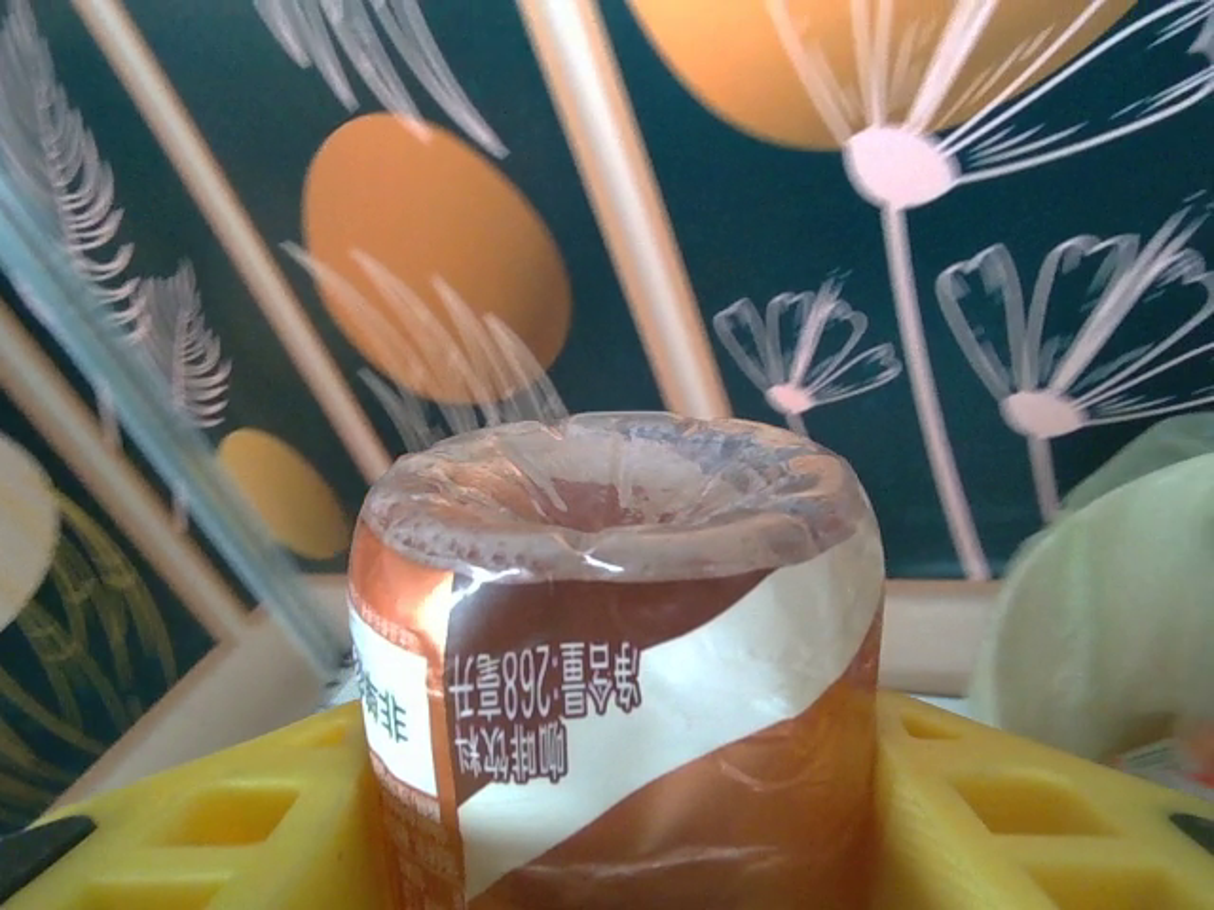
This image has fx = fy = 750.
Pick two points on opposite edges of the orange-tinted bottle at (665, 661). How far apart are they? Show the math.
Physical size ~ 4.9 cm
Opposite edges: (359, 661), (877, 661)
Apparent size = 877 - 359 = 518 px
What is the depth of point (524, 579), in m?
0.06
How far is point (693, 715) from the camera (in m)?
0.06
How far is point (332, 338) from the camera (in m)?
0.65
